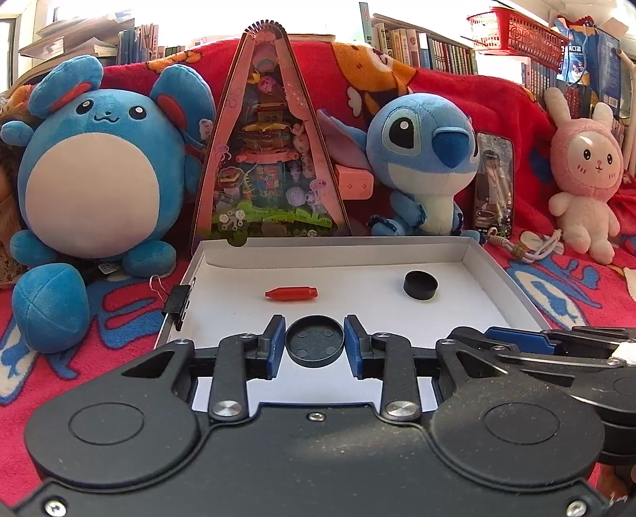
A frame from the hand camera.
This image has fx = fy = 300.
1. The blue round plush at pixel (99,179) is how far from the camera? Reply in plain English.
The distance between the lens and the blue round plush at pixel (99,179) is 8 in.
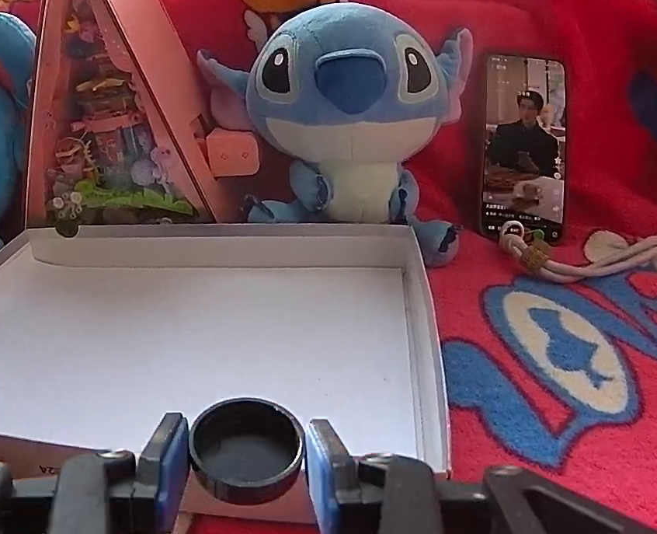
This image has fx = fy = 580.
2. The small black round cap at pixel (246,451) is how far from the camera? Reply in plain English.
The distance between the lens and the small black round cap at pixel (246,451) is 6 in.
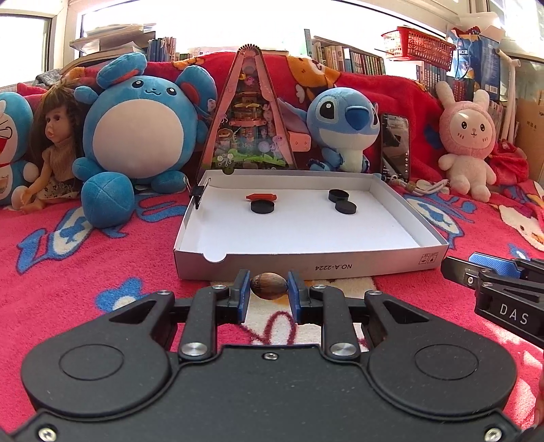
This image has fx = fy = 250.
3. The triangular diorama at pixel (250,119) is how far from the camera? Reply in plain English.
The distance between the lens and the triangular diorama at pixel (250,119) is 16 in.
